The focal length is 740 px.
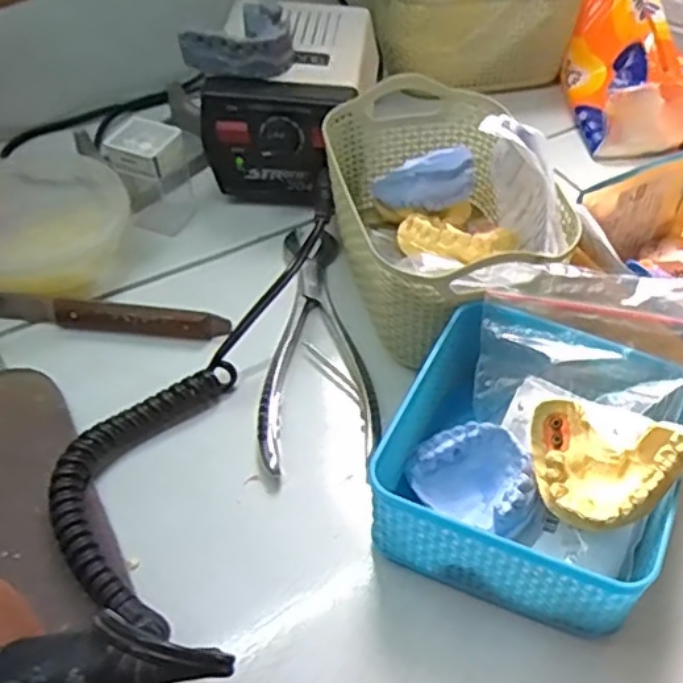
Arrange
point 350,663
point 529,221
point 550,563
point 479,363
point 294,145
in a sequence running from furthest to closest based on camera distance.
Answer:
point 294,145 → point 529,221 → point 479,363 → point 350,663 → point 550,563

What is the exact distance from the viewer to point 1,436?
41.8 centimetres

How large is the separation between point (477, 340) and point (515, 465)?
3.05 inches

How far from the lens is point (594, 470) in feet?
1.045

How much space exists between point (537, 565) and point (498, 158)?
0.903ft

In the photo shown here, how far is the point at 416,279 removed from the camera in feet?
1.217

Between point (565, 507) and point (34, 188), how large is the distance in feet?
1.324

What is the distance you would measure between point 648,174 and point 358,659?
0.312 meters

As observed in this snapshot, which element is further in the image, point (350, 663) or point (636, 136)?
point (636, 136)

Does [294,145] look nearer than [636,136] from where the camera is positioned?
Yes

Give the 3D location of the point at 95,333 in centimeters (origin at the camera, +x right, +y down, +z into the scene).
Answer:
(-13.9, -0.2, 45.8)

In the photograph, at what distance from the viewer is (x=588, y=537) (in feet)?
1.061

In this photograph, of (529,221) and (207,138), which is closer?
(529,221)

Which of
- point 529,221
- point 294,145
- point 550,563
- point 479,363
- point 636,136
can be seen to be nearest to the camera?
point 550,563

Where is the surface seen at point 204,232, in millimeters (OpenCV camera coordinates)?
(-87, -70, 524)

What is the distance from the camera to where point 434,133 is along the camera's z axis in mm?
495

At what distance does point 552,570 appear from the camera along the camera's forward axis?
29.1cm

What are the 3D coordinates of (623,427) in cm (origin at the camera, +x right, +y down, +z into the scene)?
(13.6, 4.1, 33.7)

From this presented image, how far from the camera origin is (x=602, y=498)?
1.014ft

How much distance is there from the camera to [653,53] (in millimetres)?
554

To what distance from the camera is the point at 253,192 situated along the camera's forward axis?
0.534m

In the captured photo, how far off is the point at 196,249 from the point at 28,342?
0.388 ft

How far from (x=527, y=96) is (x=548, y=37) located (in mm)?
47
